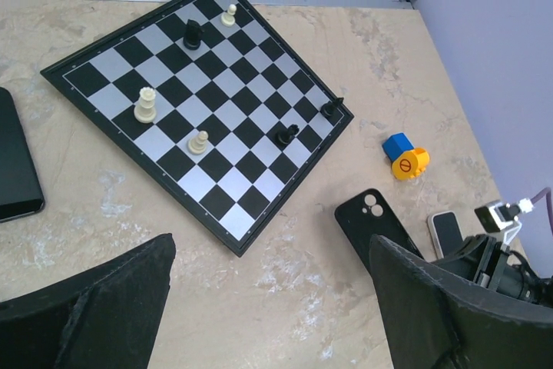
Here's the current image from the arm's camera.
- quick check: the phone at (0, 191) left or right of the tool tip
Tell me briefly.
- Pretty sure it's left.
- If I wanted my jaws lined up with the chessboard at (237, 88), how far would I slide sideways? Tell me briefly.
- Around 6.6 centimeters left.
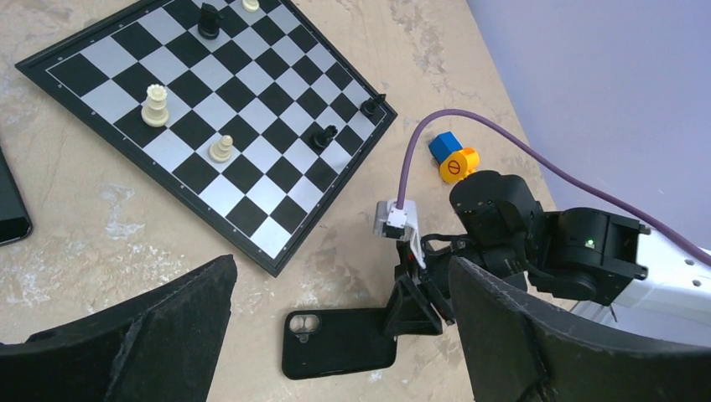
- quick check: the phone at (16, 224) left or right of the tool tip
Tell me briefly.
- Pretty sure it's left.
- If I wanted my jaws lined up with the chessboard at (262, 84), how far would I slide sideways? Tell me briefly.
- Around 11.5 centimeters left.
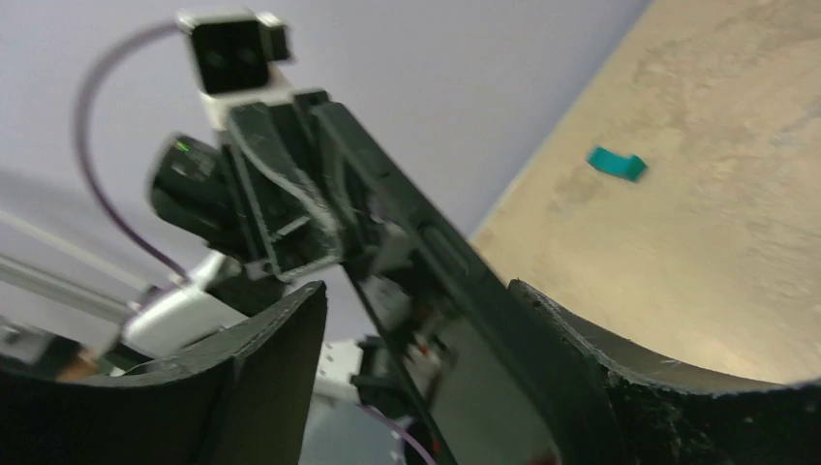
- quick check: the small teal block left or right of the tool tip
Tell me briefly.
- Pretty sure it's right.
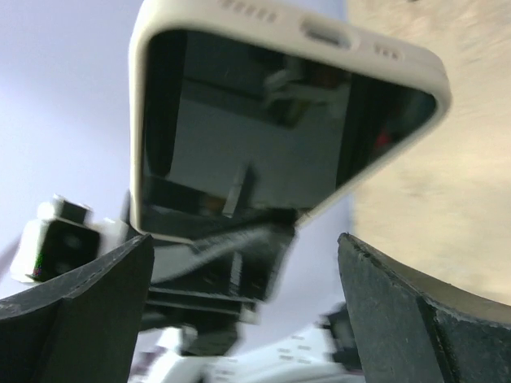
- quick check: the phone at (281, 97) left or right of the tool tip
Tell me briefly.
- Pretty sure it's right.
